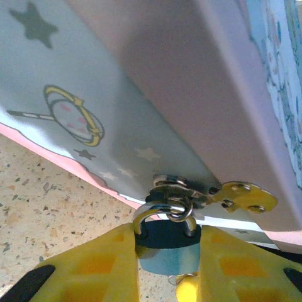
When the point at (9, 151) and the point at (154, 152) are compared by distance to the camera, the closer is the point at (154, 152).
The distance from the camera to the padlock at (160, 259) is 9 cm.
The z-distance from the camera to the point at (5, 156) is 10 cm.
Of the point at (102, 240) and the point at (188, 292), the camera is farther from the point at (188, 292).
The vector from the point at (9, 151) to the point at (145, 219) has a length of 6 cm.
